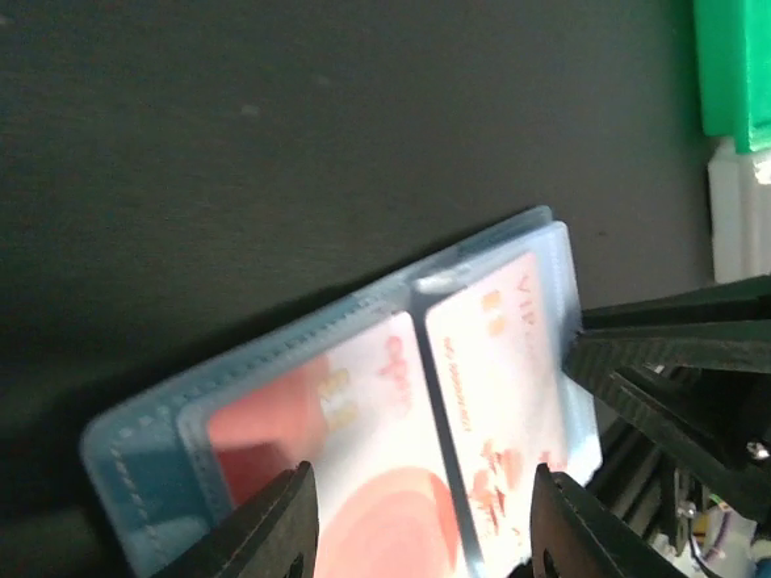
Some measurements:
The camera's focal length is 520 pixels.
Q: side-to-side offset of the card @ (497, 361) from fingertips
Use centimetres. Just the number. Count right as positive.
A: +2.0
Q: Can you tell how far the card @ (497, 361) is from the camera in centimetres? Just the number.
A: 14.5
